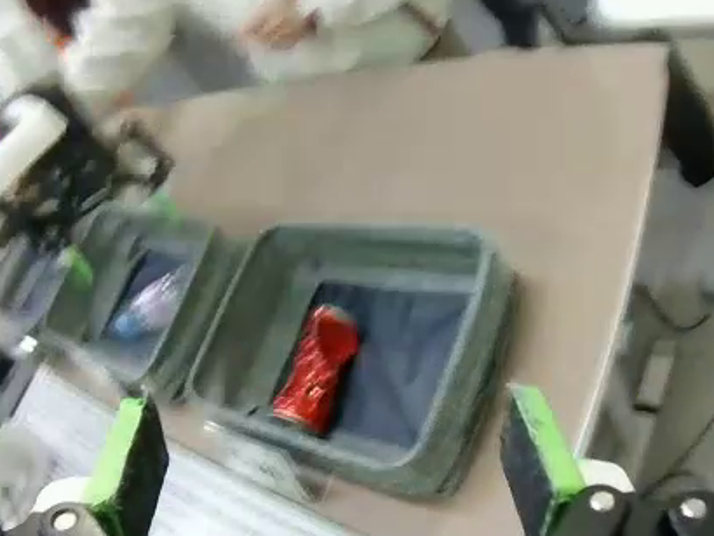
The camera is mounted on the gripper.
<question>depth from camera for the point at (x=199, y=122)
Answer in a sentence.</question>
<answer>The range from the camera to the point at (x=199, y=122) is 110.7 cm.</answer>
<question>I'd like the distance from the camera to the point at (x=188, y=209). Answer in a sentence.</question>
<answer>The depth of the point at (x=188, y=209) is 96.2 cm.</answer>
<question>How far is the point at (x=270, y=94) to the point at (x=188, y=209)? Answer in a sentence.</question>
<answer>As the crow flies, the point at (x=270, y=94) to the point at (x=188, y=209) is 24.2 cm.</answer>
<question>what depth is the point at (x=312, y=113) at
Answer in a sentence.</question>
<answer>The point at (x=312, y=113) is at a depth of 92.8 cm.</answer>
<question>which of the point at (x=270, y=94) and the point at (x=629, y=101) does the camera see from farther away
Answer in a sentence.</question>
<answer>Between the point at (x=270, y=94) and the point at (x=629, y=101), the greater distance from the camera belongs to the point at (x=270, y=94).</answer>
